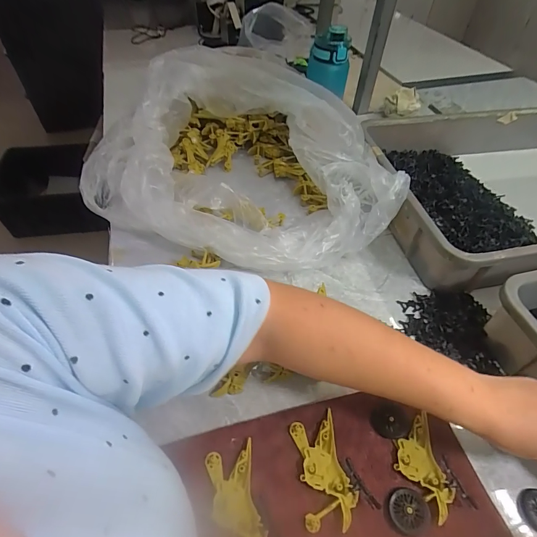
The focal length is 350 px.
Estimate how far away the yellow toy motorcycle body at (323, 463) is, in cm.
35.8
